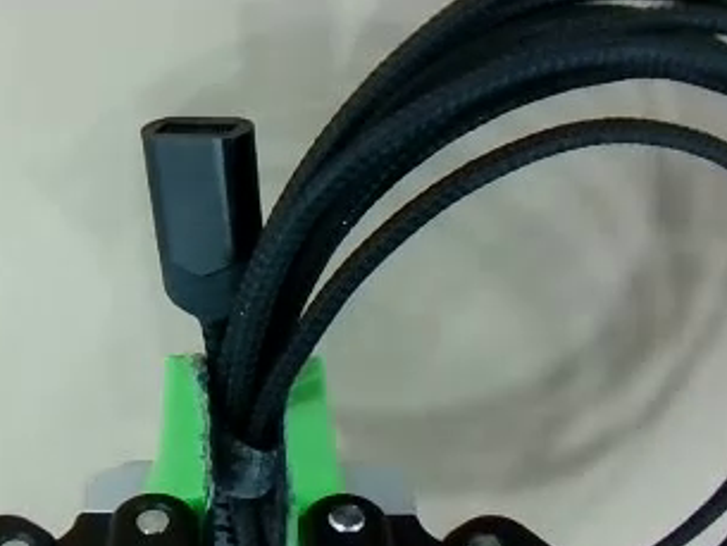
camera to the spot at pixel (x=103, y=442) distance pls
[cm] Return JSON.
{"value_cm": 19.9}

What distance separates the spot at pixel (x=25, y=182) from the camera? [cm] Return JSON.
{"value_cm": 17.4}

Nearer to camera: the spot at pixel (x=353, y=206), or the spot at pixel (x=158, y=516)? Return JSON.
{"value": "spot at pixel (x=158, y=516)"}

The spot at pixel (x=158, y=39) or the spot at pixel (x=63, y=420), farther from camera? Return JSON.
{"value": "spot at pixel (x=63, y=420)"}

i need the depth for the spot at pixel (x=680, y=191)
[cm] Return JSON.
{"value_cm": 18.9}

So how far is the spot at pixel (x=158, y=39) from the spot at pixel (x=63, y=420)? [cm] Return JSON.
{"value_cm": 9.3}

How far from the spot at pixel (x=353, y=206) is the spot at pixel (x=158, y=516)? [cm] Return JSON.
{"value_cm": 5.6}

